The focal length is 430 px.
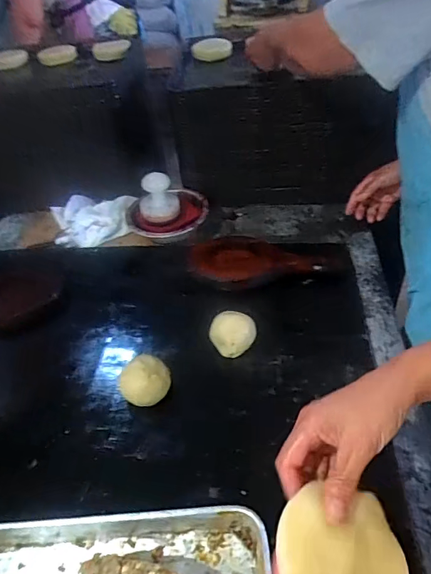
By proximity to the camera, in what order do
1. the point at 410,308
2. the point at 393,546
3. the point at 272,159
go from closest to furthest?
the point at 393,546, the point at 410,308, the point at 272,159

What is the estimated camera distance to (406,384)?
0.342m

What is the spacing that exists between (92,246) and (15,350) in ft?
0.909

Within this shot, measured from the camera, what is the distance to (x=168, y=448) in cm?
60.3

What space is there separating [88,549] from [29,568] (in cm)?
7.0

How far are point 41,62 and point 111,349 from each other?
83.8 centimetres

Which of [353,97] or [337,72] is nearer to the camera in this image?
[337,72]

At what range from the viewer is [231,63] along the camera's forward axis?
3.354ft

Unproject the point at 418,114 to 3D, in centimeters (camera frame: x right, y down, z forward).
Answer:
(30.3, -25.8, 63.6)

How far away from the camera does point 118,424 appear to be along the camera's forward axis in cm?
63.1

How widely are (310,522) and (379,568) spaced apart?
61 mm

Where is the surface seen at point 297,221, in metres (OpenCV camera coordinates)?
(0.189, -0.151, 0.979)

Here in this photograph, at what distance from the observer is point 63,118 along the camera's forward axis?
95.2cm

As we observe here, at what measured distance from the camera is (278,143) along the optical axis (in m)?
0.945

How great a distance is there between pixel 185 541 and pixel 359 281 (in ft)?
1.835

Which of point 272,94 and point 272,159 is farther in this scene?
point 272,159

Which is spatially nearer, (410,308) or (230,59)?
(410,308)

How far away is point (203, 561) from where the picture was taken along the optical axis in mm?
491

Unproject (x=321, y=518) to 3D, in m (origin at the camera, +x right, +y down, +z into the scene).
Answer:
(0.079, 0.173, 0.317)

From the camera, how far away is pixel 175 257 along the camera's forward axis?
85.3cm

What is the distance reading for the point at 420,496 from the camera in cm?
53.5

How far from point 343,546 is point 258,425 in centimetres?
30.5

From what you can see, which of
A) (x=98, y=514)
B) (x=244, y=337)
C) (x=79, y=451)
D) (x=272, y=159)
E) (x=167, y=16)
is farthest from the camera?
(x=167, y=16)
